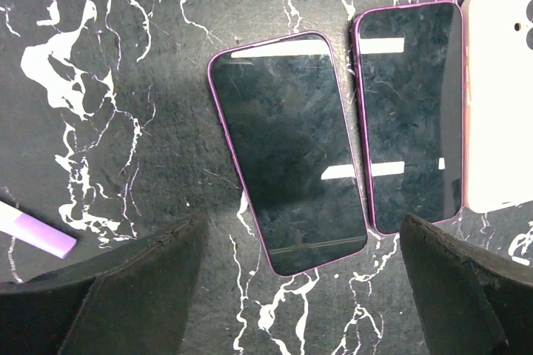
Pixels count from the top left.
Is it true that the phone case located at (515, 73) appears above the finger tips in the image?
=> Yes.
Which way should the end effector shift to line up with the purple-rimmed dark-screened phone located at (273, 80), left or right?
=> Left.
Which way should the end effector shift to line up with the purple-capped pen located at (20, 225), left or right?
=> Left.
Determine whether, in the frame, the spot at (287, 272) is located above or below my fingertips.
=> Below.
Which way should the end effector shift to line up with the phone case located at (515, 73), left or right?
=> Right.
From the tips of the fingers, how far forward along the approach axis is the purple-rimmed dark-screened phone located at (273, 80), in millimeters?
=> 76 mm.
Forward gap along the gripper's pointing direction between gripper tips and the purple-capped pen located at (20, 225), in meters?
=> 0.007 m.
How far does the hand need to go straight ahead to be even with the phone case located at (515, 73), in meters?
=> 0.117 m.
